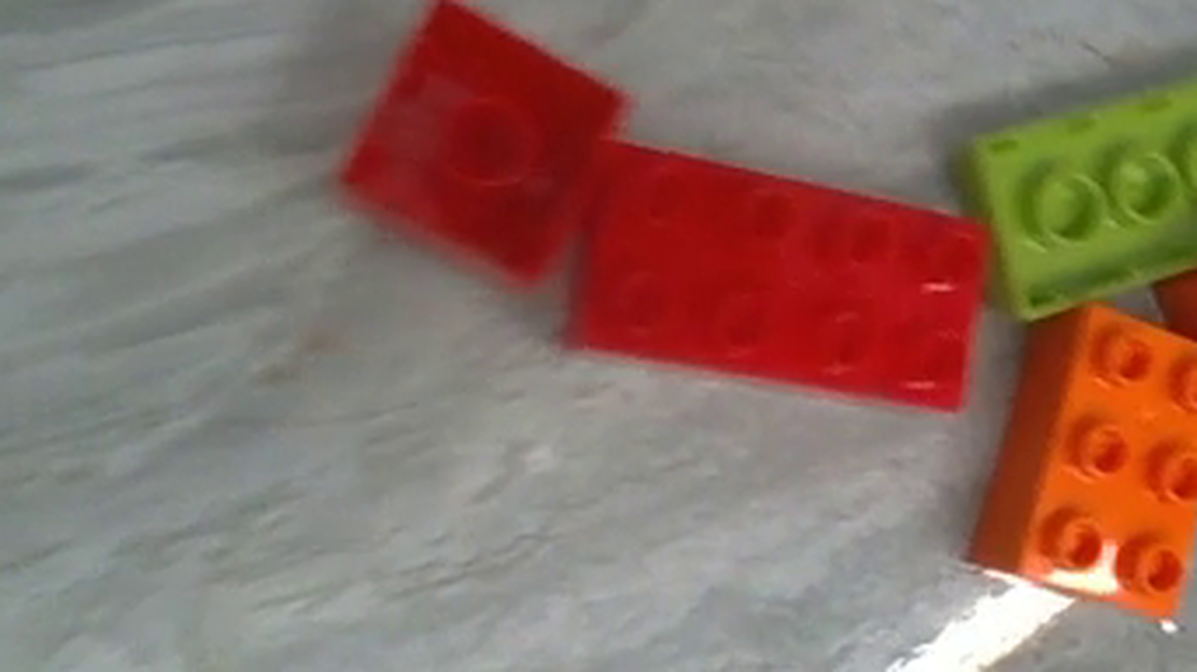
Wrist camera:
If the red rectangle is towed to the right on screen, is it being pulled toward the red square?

No

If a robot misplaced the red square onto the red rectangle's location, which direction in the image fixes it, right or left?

Left

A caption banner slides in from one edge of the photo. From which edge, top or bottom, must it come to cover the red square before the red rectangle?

Top

